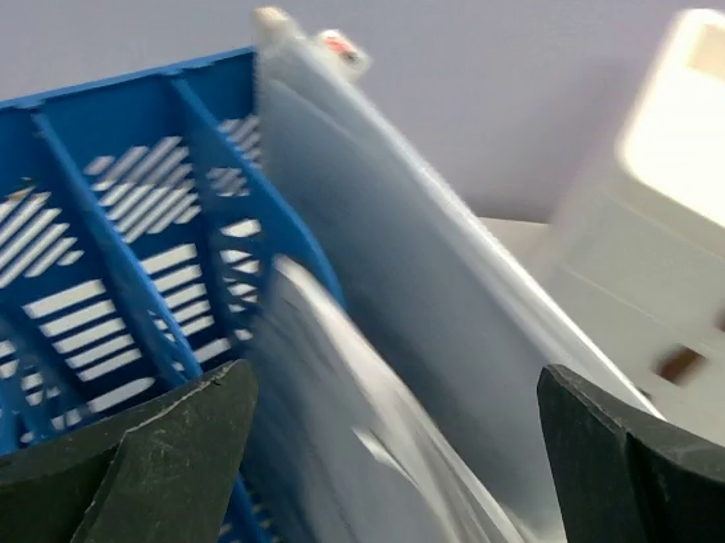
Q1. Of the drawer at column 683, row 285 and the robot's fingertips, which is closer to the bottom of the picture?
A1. The robot's fingertips are nearer the bottom of the picture than the drawer at column 683, row 285.

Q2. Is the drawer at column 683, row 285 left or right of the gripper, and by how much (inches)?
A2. Roughly 7.6 in right for the drawer at column 683, row 285.

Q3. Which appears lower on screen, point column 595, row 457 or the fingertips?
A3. In the image, point column 595, row 457 appears lower than the fingertips.

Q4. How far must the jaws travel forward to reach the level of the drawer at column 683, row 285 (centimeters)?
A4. Close to 16.7 cm.

